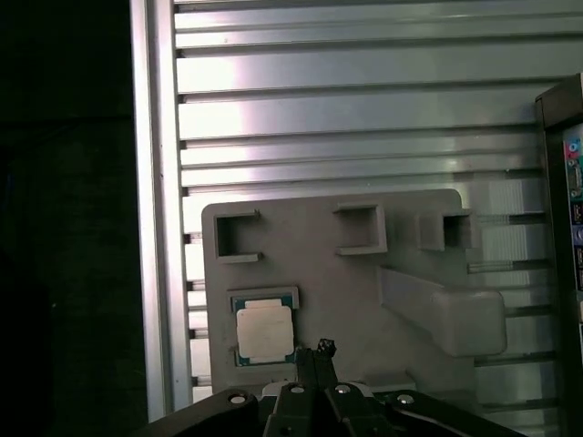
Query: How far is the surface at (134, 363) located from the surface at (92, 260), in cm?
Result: 34.8 cm.
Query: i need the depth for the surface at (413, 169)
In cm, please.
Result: 31.0 cm.
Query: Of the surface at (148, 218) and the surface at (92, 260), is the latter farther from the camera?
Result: Yes.
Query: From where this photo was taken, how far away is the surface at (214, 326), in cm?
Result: 29.5 cm.
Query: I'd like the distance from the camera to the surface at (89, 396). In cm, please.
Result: 111.5 cm.
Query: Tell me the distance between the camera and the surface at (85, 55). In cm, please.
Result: 114.0 cm.
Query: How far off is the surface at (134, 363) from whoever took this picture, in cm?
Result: 111.7 cm.
